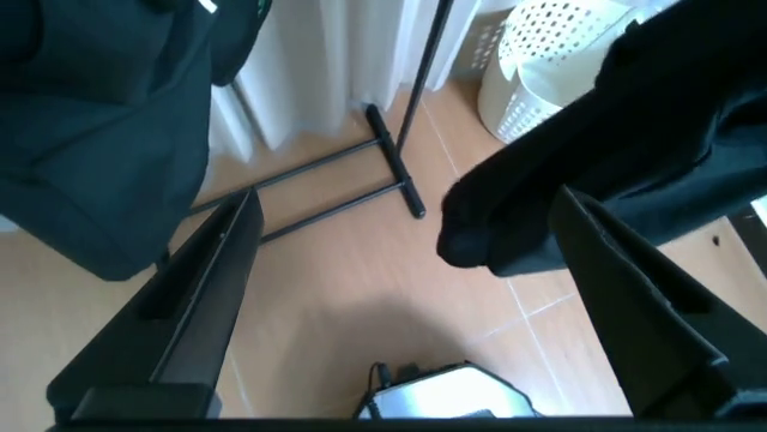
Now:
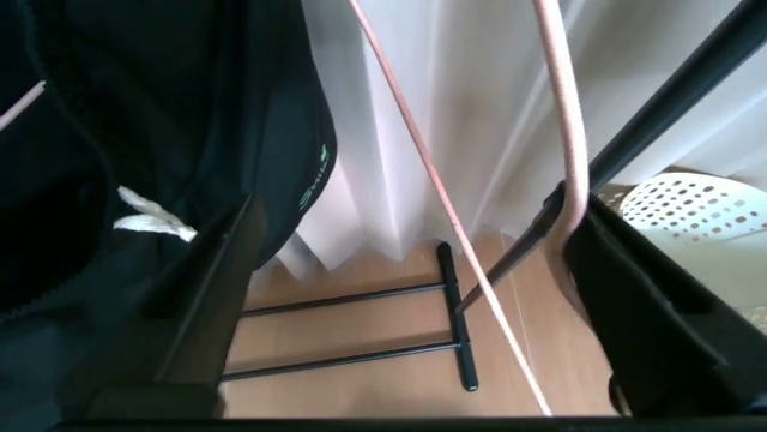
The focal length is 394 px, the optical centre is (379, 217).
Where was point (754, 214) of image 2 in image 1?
[598, 19]
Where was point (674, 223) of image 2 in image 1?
[547, 49]
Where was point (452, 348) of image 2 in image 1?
[397, 188]
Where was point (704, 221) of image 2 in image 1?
[567, 39]
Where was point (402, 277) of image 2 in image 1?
[340, 142]
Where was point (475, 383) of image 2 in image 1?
[422, 210]
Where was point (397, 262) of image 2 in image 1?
[332, 133]
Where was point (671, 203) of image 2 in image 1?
[542, 28]
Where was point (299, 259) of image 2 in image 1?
[244, 135]
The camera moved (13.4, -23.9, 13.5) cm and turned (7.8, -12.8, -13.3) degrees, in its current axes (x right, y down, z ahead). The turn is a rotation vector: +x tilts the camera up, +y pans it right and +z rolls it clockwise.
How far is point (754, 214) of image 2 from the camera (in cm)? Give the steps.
In image 1: (598, 19)
Lens distortion: small
Corrected for the turn = (598, 19) rotated by (-7.8, 12.8, 13.3) degrees = (756, 125)
Parallax in y = 125 - 214 = -89 px
Pixels from centre = 125 - 217 = -92 px
Depth = (focal length · move down - pixels from centre · move ahead) / parallax = (394 · (-23.9) - (-92) · 13.5) / (-89) = (-9416.6 - (-1242)) / (-89) = -8174.6 / (-89) = 91.8 cm
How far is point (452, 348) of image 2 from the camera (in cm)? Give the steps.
In image 1: (397, 188)
Lens distortion: small
Corrected for the turn = (397, 188) rotated by (-7.8, 12.8, 13.3) degrees = (487, 257)
Parallax in y = 257 - 348 = -91 px
Pixels from centre = 257 - 217 = 40 px
Depth = (focal length · move down - pixels from centre · move ahead) / parallax = (394 · (-23.9) - 40 · 13.5) / (-91) = (-9416.6 - 540) / (-91) = -9956.6 / (-91) = 109.4 cm
